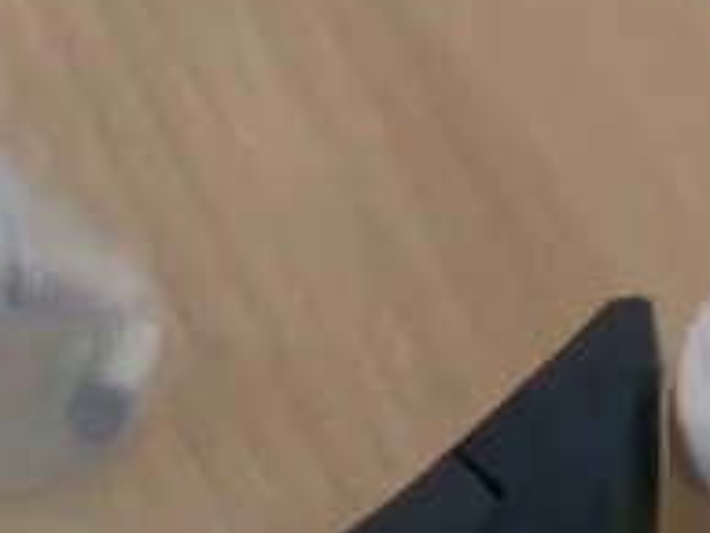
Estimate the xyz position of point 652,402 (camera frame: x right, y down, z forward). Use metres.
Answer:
(0.022, 0.010, 0.087)

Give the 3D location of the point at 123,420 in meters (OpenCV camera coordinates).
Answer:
(-0.027, 0.018, 0.161)

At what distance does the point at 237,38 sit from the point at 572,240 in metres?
0.056

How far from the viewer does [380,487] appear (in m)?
0.156

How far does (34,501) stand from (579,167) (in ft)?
0.260

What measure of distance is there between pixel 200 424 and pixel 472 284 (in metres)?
0.038

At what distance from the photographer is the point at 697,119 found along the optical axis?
0.527 feet

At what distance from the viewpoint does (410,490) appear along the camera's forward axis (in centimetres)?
7.3

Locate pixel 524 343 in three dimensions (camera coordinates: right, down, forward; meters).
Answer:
(0.022, 0.010, 0.157)

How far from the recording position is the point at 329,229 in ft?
0.544

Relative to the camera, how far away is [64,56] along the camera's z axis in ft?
0.588

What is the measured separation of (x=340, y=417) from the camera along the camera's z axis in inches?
6.26

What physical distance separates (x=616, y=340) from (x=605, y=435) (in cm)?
1.8

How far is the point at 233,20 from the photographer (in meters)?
0.177

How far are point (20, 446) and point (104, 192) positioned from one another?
0.038m

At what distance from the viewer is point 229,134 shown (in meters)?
0.172

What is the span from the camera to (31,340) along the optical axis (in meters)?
0.136
